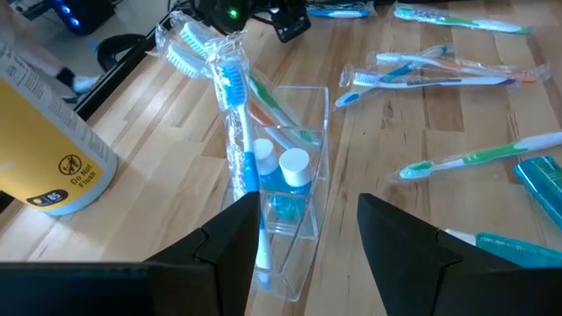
<question>Is the pixel column number of the teal white-capped tube at pixel <525, 254> higher than that of the image's centre column?</question>
<answer>Yes</answer>
<question>After rotating the image 180 degrees, would the blue-bristled toothbrush at pixel <231, 83> be shown higher than the teal white-capped tube at pixel <525, 254>?</question>
<answer>No</answer>
<question>If the blue-bristled toothbrush at pixel <231, 83> were moved to the other side of the teal white-capped tube at pixel <525, 254>, which way would it travel in the picture, right or left?</question>
<answer>Right</answer>
<question>With y measured downward from the top of the image, whose center has the higher y number, the teal white-capped tube at pixel <525, 254> or the blue-bristled toothbrush at pixel <231, 83>?</question>
<answer>The teal white-capped tube</answer>
